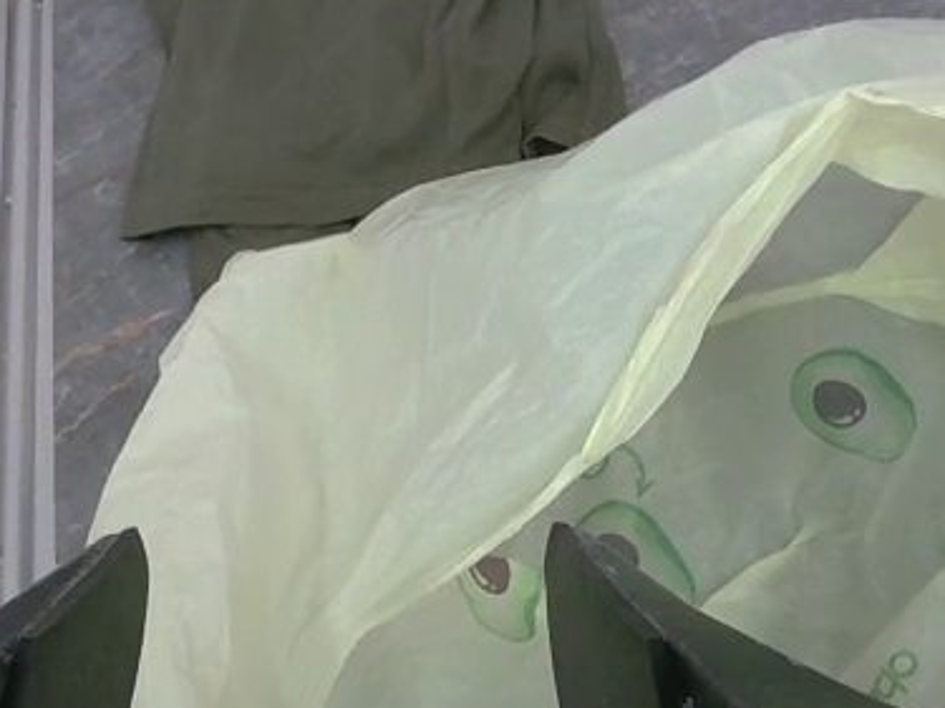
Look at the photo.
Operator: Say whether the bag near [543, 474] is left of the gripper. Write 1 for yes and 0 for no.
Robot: 0
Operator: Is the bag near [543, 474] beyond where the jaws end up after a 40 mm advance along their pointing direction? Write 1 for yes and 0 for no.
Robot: 1
